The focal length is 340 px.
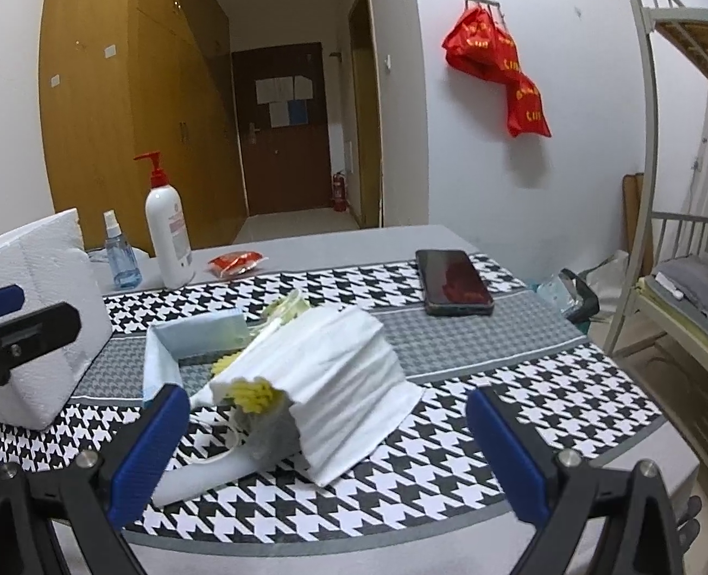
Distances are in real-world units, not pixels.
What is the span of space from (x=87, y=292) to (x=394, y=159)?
1764 mm

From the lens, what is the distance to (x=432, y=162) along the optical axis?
1.30 metres

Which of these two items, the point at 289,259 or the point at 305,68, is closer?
the point at 289,259

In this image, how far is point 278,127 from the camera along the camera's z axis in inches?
136.28

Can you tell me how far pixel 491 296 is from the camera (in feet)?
1.15

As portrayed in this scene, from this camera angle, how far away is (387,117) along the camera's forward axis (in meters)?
1.78

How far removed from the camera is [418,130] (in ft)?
4.41

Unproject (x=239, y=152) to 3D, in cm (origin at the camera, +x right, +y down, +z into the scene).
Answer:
(-131.1, -158.5, 350.7)

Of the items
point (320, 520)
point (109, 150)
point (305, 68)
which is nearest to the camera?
point (320, 520)

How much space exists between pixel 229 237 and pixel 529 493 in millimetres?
3110

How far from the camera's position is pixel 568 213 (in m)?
1.50

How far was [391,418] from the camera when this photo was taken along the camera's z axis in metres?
0.23

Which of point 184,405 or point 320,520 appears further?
point 320,520

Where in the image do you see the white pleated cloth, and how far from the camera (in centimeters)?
[347, 381], 19.9 centimeters

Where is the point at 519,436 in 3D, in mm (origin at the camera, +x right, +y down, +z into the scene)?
(47, 41, 78)

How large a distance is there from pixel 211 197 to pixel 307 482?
2.60m

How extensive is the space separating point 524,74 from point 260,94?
308.4 centimetres

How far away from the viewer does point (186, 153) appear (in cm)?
182.3
